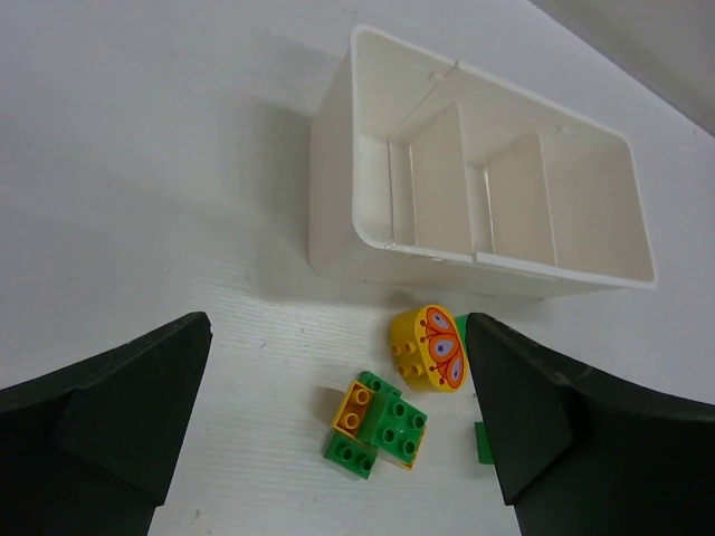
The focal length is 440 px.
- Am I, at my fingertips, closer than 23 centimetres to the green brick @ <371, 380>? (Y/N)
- Y
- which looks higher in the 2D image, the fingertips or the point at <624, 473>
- In the 2D image, the fingertips appear higher than the point at <624, 473>.
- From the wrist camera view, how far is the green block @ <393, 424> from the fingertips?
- Looks like 13.2 centimetres.
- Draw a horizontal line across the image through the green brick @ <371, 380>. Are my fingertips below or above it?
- The fingertips appear above the green brick @ <371, 380> in the image.
